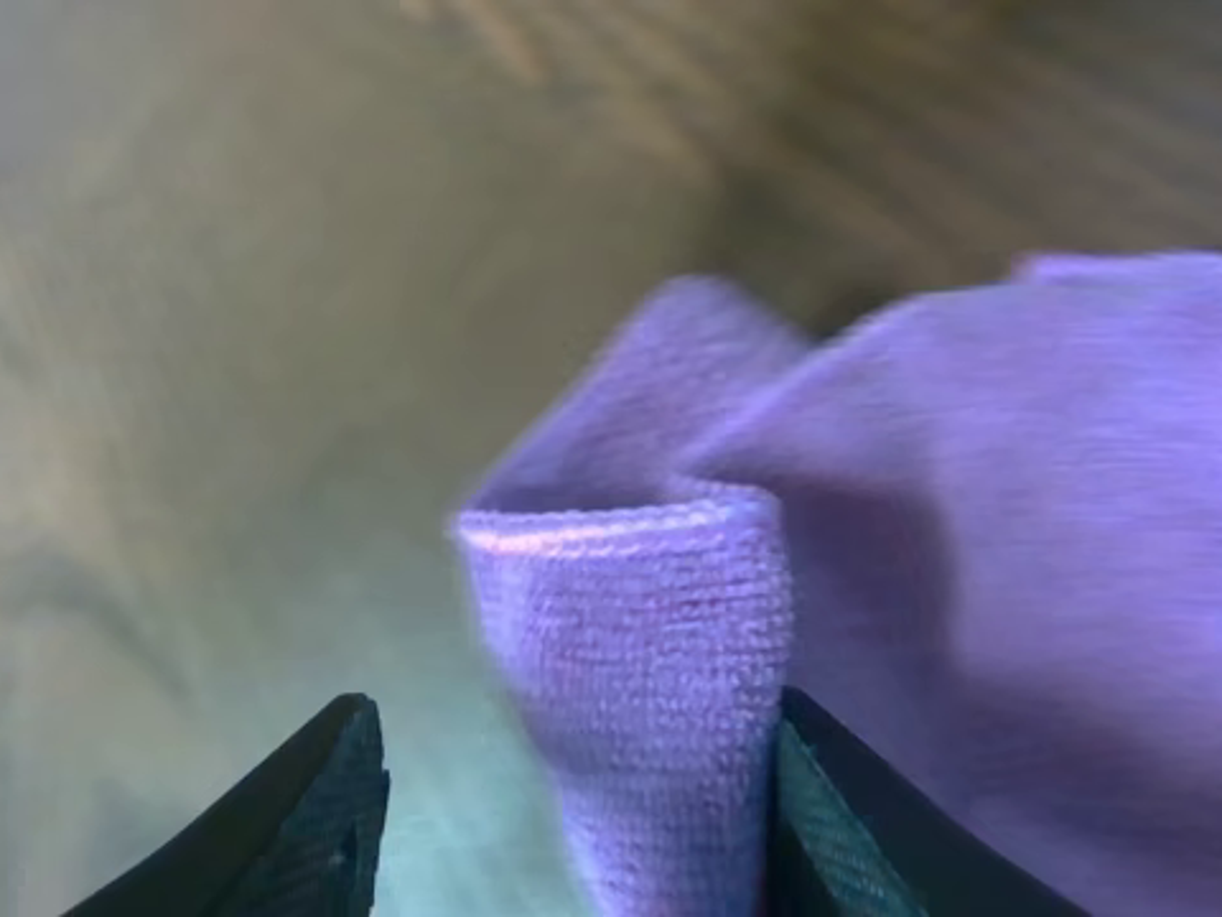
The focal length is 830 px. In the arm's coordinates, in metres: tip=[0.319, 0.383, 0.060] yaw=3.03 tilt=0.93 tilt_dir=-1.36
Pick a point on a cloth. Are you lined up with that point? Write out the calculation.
Cloth: at (996, 520)
Where the gripper would land, going straight down: (702, 791)
Gap right in the image: about 0.057 m
Gap up in the image: about 0.043 m
Image right, in the arm's axes = (cos(yaw), sin(yaw)) = (cos(3.03), sin(3.03)) = (-0.994, 0.111)
Image up, in the arm's axes = (-sin(yaw), cos(yaw)) = (-0.111, -0.994)
Move = gap right * image right + gap up * image up = 0.057 * (-0.994, 0.111) + 0.043 * (-0.111, -0.994) = (-0.061, -0.036) m
Target = tip + move = (0.319, 0.383) + (-0.061, -0.036) = (0.258, 0.347) m
Length of the move = sqrt((-0.061)^2 + (-0.036)^2) = 0.071 m
Lined up (within 0.02 m)? 0.071 >= 0.02, so no
